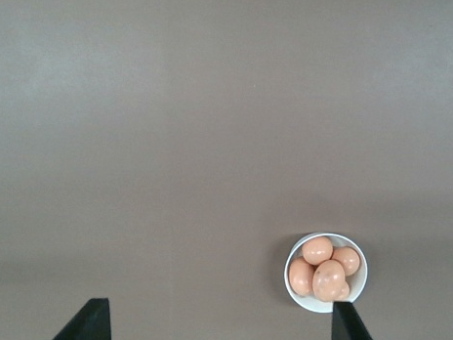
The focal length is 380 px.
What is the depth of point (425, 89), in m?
0.550
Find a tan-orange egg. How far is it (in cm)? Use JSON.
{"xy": [328, 281], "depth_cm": 51.0}
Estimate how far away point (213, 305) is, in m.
0.585
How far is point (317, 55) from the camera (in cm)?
54.0
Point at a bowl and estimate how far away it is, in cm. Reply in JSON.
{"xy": [356, 281], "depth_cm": 55.1}
